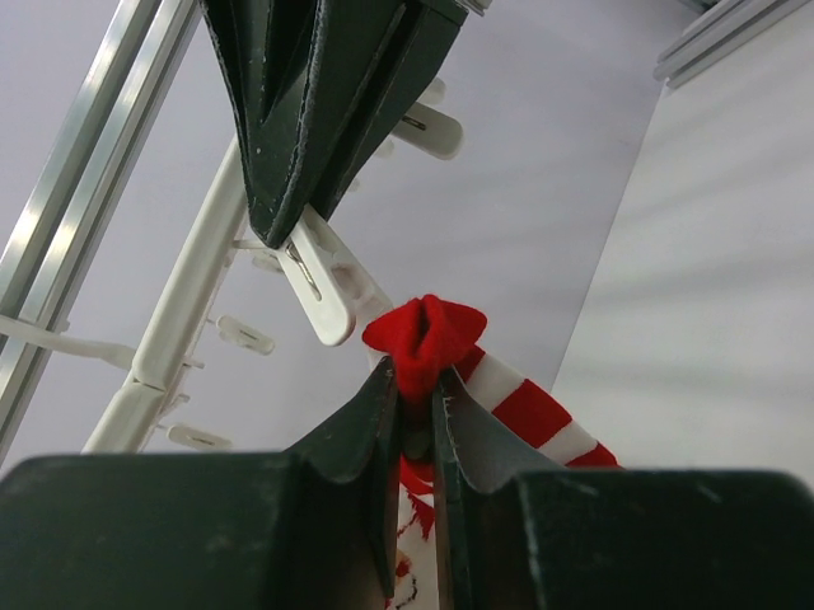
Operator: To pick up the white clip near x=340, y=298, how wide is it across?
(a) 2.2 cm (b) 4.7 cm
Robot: a
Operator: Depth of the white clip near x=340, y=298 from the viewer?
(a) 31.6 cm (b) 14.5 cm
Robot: b
